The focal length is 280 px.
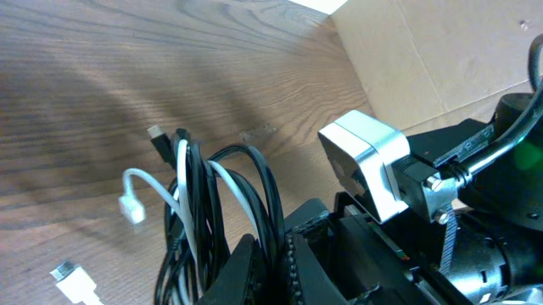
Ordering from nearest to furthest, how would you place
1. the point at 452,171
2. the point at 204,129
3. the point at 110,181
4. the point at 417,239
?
the point at 452,171 → the point at 417,239 → the point at 110,181 → the point at 204,129

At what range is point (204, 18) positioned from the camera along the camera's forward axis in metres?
0.434

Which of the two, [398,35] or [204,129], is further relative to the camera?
[398,35]

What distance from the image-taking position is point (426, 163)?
104 millimetres

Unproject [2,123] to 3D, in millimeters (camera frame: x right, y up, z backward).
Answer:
(-222, 24, -223)

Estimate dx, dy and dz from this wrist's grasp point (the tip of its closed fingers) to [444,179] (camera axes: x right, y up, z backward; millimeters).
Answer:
(64, 24, -5)

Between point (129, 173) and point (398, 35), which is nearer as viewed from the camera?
point (129, 173)

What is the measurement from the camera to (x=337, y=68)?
73.2 cm

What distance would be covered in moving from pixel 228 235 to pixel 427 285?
25.1 centimetres

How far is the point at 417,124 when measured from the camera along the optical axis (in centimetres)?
74.5

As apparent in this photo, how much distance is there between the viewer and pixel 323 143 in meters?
0.138

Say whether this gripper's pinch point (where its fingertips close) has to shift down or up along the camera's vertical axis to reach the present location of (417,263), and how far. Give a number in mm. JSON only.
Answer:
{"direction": "down", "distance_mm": 18}

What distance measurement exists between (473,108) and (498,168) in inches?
25.24

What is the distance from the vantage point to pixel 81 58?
0.928 feet

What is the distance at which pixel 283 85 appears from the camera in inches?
20.81

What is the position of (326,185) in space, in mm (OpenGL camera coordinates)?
(98, -60, -515)

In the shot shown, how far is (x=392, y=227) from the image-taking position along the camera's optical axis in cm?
14.7

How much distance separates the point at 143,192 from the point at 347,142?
9.37 inches

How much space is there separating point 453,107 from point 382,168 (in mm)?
715

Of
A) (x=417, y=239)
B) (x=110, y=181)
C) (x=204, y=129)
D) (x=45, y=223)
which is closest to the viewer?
(x=417, y=239)

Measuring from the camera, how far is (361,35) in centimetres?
78.3

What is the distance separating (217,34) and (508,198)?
428mm

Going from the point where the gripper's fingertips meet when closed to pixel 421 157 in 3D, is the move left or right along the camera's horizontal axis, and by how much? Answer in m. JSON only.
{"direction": "right", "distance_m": 0.058}

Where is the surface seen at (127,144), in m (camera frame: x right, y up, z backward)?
(-0.153, 0.009, -0.287)

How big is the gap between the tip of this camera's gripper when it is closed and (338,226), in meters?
0.075

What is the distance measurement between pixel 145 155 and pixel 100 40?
0.459ft
